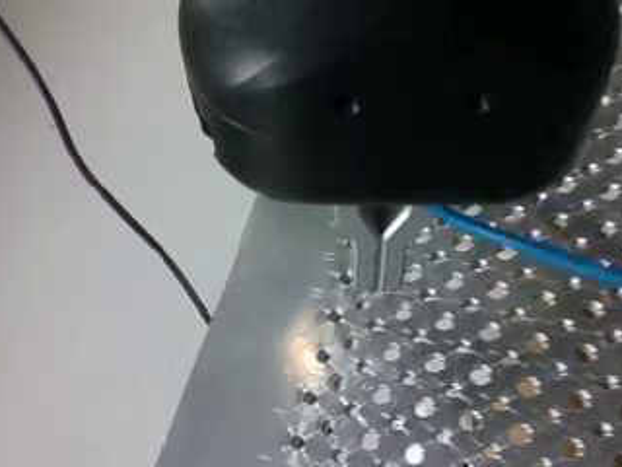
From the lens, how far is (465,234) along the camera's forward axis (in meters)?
0.285

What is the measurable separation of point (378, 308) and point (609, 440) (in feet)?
0.363

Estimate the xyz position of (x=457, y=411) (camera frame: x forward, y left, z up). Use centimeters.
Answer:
(25.1, -6.3, -7.7)

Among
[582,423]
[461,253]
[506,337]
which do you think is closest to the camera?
[582,423]

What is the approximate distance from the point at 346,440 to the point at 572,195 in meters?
0.156

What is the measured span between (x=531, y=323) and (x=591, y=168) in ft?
0.273

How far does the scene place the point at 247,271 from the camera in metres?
0.305

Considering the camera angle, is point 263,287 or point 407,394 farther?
point 263,287

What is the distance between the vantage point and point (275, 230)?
1.021 ft

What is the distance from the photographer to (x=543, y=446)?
23.7 cm

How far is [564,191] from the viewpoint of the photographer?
280 mm

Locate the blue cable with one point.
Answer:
[584, 265]

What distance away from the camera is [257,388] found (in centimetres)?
27.7

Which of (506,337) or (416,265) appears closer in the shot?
(506,337)

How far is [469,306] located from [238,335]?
0.112 metres

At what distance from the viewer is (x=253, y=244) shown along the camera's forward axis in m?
0.311

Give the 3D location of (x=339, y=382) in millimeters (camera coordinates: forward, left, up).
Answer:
(269, -13, -68)

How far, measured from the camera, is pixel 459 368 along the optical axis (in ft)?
0.848
